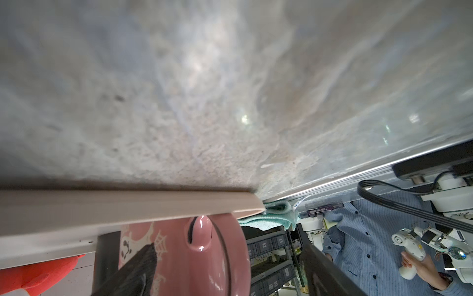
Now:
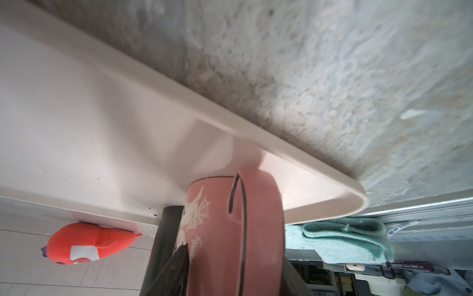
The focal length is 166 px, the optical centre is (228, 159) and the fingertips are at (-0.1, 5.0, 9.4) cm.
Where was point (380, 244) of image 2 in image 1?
[287, 219]
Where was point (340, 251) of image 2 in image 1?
[268, 224]
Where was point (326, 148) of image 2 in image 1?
[222, 184]
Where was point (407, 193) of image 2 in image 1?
[294, 186]
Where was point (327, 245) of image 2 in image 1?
[257, 224]
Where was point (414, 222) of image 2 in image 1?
[308, 196]
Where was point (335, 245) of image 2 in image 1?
[262, 223]
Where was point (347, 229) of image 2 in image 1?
[265, 212]
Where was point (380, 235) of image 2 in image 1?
[287, 212]
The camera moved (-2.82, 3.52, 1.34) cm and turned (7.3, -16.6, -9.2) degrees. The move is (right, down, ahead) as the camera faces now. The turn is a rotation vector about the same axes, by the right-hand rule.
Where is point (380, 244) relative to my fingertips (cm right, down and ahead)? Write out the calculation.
In image 1: (287, 219)
Lens distortion: small
Without the rotation = (287, 219) rotated by (-7.3, 16.6, 9.2) degrees = (340, 272)
Disparity in x = 340 - 380 = -40 px
Pixels from centre = 340 - 228 = 112 px
Depth = (focal length * move right - pixels from centre * move ahead) / disparity = (166 * (-2.82) - 112 * 1.34) / (-40) = (-468.12 - 150.08) / (-40) = -618.2 / (-40) = 15.5 cm
Right of the camera ≈ 14.4 cm
Down from the camera ≈ 7.4 cm
Offset = (right, down, depth) - fingertips = (14.4, 7.4, 15.5) - (-0.1, 5.0, 9.4) = (14.5, 2.4, 6.1) cm
Would the fingertips close on that exact spot? no
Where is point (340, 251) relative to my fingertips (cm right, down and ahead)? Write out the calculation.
In image 1: (268, 224)
Lens distortion: small
Without the rotation = (268, 224) rotated by (-7.3, 16.6, 9.2) degrees = (314, 271)
Disparity in x = 314 - 340 = -26 px
Pixels from centre = 314 - 228 = 86 px
Depth = (focal length * move right - pixels from centre * move ahead) / disparity = (166 * (-2.82) - 86 * 1.34) / (-26) = (-468.12 - 115.24) / (-26) = -583.36 / (-26) = 22.4 cm
Right of the camera ≈ 15.3 cm
Down from the camera ≈ 11.7 cm
Offset = (right, down, depth) - fingertips = (15.3, 11.7, 22.4) - (-0.1, 5.0, 9.4) = (15.4, 6.7, 13.0) cm
Would the fingertips close on that exact spot? no
